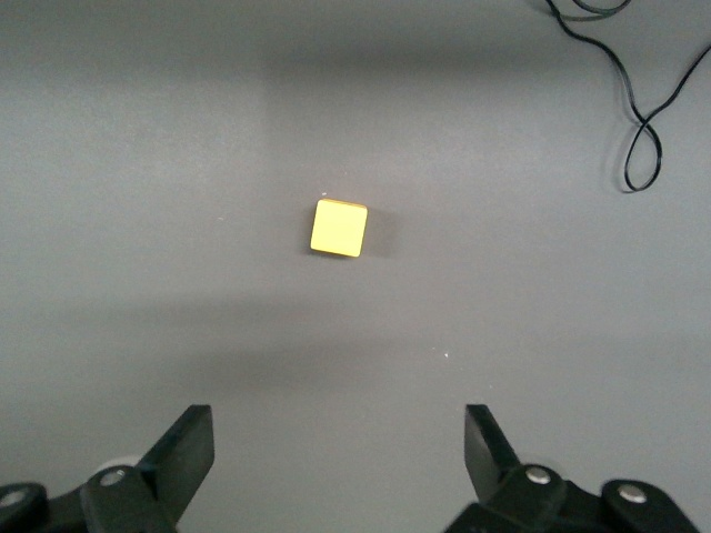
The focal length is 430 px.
pixel 29,20 camera range	44.1 cm
distance from pixel 540,298 to pixel 17,146	60.4 cm
measured depth of pixel 159,269	48.7 cm
point-to-point distance pixel 130,30–pixel 219,360	36.9 cm
